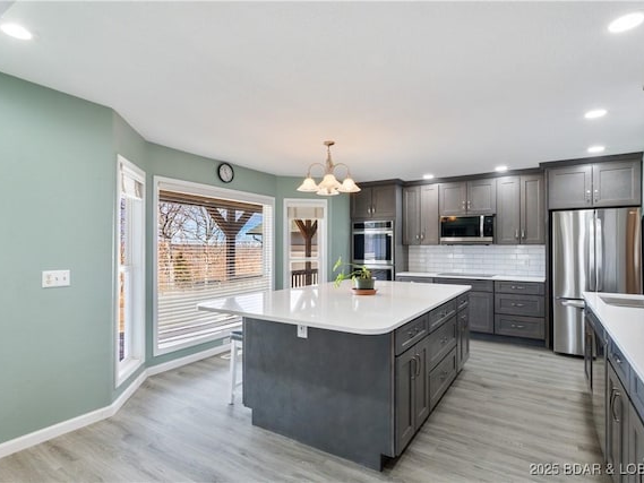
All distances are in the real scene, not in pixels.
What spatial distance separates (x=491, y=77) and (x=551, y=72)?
0.35 m

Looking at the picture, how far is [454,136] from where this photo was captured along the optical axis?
132 inches

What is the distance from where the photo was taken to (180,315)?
401 cm

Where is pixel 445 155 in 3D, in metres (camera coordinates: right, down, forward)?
(1.45, -1.01, 4.06)

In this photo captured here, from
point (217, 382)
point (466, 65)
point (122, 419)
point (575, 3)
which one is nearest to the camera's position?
point (575, 3)

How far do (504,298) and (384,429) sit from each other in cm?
339

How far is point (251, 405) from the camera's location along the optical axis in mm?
2582

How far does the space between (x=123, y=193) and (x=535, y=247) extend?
5194 mm

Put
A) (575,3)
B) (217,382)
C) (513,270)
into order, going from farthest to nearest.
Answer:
(513,270)
(217,382)
(575,3)

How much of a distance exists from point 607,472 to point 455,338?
144 cm

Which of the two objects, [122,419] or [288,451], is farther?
[122,419]

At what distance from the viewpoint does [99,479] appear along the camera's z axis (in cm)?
204

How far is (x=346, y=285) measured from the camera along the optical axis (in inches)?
153

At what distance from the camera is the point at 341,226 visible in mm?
5776

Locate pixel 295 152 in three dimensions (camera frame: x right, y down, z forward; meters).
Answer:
(-0.29, -1.01, 3.94)

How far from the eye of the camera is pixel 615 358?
5.71 ft

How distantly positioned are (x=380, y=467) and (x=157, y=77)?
109 inches

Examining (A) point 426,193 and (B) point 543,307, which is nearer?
(B) point 543,307

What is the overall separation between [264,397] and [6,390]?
1.63 metres

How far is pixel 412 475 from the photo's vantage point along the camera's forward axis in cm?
202

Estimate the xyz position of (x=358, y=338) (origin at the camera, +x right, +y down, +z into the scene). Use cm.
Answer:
(22, 60, 214)

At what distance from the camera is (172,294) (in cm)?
394

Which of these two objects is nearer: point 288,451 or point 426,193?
point 288,451
